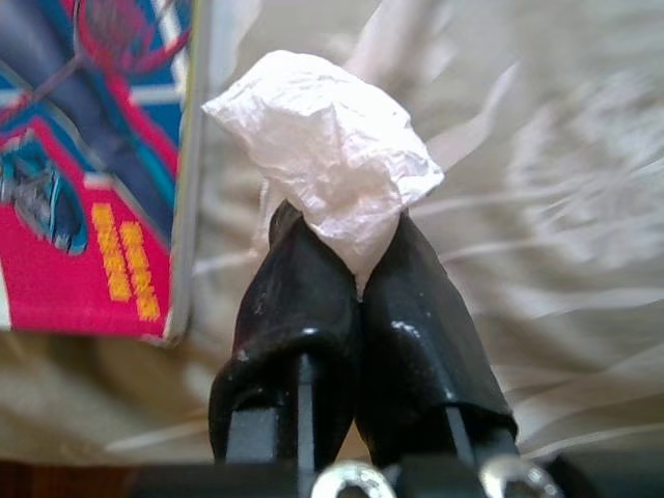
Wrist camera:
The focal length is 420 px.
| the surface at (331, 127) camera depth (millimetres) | 71 |
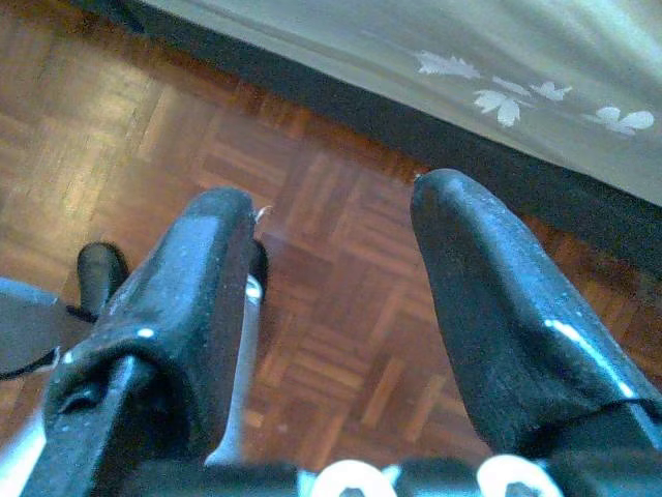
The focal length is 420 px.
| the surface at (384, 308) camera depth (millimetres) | 676 |
